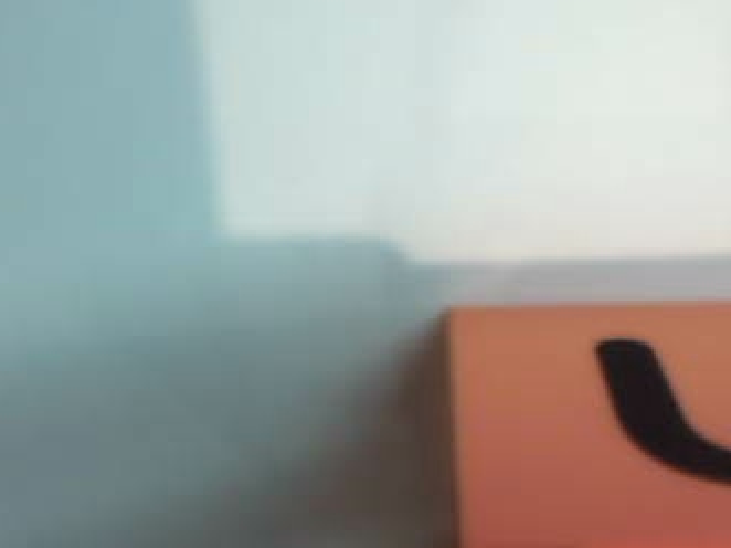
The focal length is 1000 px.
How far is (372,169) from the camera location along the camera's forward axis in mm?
120

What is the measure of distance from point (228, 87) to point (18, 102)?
2.4cm

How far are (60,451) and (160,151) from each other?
0.044 m

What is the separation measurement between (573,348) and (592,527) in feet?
0.116

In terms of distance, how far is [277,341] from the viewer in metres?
0.129

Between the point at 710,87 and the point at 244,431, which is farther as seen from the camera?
the point at 244,431

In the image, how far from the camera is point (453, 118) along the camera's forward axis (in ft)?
0.385

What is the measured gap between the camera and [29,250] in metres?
0.128

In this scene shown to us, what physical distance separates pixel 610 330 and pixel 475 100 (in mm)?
31

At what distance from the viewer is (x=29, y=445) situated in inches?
5.40

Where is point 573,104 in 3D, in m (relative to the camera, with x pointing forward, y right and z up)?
(0.116, 0.024, 0.020)

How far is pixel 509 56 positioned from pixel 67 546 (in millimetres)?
89

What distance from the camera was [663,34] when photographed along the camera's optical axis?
0.112 meters

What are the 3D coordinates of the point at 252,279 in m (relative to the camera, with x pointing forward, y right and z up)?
(0.127, -0.014, -0.001)

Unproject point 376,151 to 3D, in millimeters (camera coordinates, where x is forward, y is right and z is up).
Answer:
(119, 1, 15)

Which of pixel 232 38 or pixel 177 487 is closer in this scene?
pixel 232 38

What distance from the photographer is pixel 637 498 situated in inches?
3.18

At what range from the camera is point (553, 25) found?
0.113m

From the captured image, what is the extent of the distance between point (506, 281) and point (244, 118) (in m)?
0.037

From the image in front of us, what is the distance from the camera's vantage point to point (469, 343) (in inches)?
4.49
